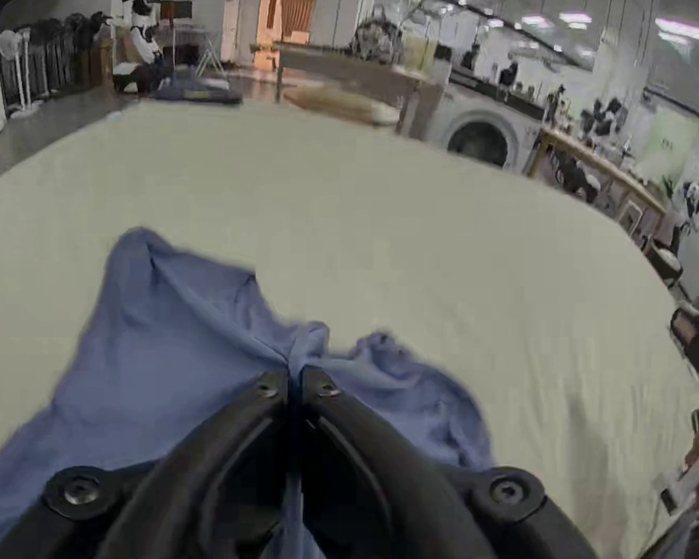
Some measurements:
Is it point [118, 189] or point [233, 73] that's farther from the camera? Point [233, 73]
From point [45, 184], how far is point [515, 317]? Roughly 79.0 centimetres
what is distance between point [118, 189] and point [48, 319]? Roughly 24.8 centimetres
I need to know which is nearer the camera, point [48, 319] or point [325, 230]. Point [48, 319]
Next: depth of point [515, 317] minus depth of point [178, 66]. Roughly -307.5 centimetres
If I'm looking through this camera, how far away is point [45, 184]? Roughly 29.5 centimetres
